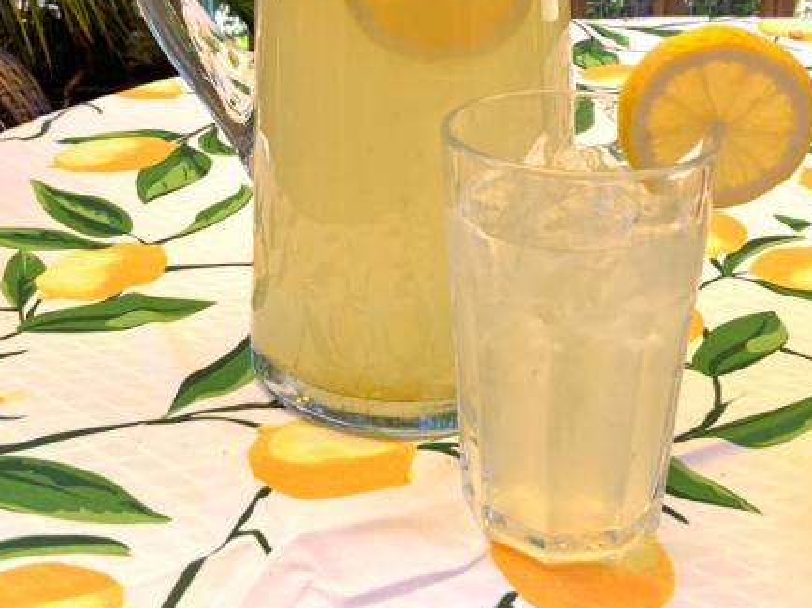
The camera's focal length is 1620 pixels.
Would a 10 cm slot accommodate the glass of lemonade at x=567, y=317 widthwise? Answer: yep
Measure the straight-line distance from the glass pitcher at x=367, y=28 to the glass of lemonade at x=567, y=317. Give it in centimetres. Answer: 12.0
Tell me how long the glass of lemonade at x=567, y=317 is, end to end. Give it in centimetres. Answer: 14.5
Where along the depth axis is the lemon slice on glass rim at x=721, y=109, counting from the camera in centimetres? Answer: 54.3
